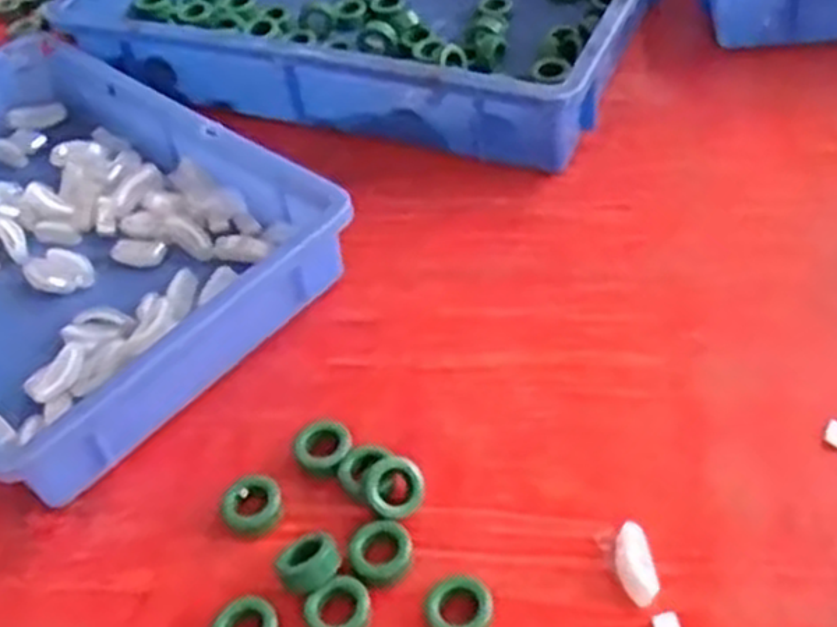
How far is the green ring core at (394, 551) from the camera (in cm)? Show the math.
Edge pixels: (379, 519), (379, 587)
Physical size: about 3.3 cm
Size in pixels = 587 - 519 = 68 px
Focal length: about 1020 px
Depth = focal length * physical size / size in pixels = 1020 * 3.3 / 68 = 49.5 cm
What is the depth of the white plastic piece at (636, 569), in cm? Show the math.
Edge pixels: (623, 523), (646, 607)
Physical size: about 4.1 cm
Size in pixels = sqrt((646 - 623)^2 + (607 - 523)^2) = 87 px
Depth = focal length * physical size / size in pixels = 1020 * 4.1 / 87 = 48.1 cm
